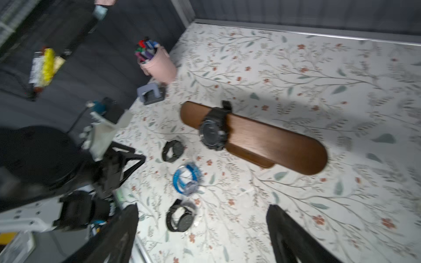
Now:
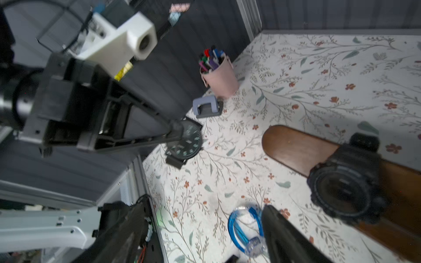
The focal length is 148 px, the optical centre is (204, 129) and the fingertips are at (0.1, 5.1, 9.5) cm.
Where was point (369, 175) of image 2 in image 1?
[218, 121]
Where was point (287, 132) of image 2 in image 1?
[191, 105]
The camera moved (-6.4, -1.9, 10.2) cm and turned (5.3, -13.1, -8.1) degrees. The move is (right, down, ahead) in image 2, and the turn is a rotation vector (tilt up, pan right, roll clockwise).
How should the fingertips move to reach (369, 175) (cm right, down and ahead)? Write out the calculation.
Match in image 1: (218, 121)
Lens distortion: small
With the camera's turn undone = (218, 121) rotated by (-5.3, 13.1, 8.1) degrees = (254, 139)
Parallax in x = 254 - 369 = -115 px
Pixels from centre = 254 - 204 = 50 px
Depth = (focal length × move right - pixels from centre × move ahead) / parallax = (148 × (-6.4) - 50 × 10.2) / (-115) = (-947.2 - 510) / (-115) = -1457.2 / (-115) = 12.7 cm
Right of the camera ≈ 14.3 cm
Down from the camera ≈ 3.8 cm
Offset = (right, down, depth) - fingertips = (14.3, 3.8, 12.7) - (0.1, 5.1, 9.5) = (14.2, -1.3, 3.2) cm
If I closed now, would that point be between the fingertips? no
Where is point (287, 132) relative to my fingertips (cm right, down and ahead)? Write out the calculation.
Match in image 1: (191, 105)
Lens distortion: small
With the camera's turn undone = (191, 105) rotated by (-5.3, 13.1, 8.1) degrees = (227, 120)
Parallax in x = 227 - 287 = -60 px
Pixels from centre = 227 - 204 = 23 px
Depth = (focal length × move right - pixels from centre × move ahead) / parallax = (148 × (-6.4) - 23 × 10.2) / (-60) = (-947.2 - 234.6) / (-60) = -1181.8 / (-60) = 19.7 cm
Right of the camera ≈ 11.2 cm
Down from the camera ≈ 0.4 cm
Offset = (right, down, depth) - fingertips = (11.2, 0.4, 19.7) - (0.1, 5.1, 9.5) = (11.1, -4.7, 10.2) cm
If I closed now, would that point be between the fingertips? no
